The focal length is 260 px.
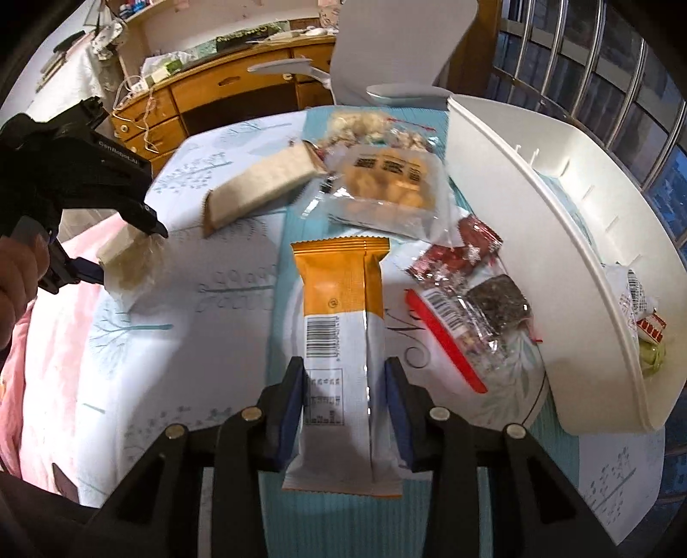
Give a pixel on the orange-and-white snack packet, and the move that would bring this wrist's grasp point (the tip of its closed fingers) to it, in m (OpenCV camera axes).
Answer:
(341, 344), offset (-0.002, -0.017, -0.022)

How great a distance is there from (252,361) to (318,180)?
145 millimetres

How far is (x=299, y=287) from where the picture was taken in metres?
0.190

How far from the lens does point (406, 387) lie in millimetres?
89

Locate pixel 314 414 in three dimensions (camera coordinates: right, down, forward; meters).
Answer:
(-0.012, 0.048, 0.097)

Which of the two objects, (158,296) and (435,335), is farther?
(158,296)

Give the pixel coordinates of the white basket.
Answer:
(601, 275)

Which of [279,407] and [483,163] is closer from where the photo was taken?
[279,407]

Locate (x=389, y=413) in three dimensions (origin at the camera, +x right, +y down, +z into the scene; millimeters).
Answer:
(19, 49, 100)

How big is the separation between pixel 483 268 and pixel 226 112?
1125 mm

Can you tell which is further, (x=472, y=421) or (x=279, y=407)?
(x=472, y=421)

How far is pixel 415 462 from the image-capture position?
0.061m

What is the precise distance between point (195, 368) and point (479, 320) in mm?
202

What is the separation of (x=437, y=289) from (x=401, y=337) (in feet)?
0.147

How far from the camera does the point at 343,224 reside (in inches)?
8.57

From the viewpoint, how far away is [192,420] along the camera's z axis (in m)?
0.144

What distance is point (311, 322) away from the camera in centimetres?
11.5

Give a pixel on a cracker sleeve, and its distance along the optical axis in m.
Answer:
(262, 185), 0.215 m

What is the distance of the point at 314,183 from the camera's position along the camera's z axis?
198mm

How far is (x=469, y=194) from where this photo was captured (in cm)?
21.5
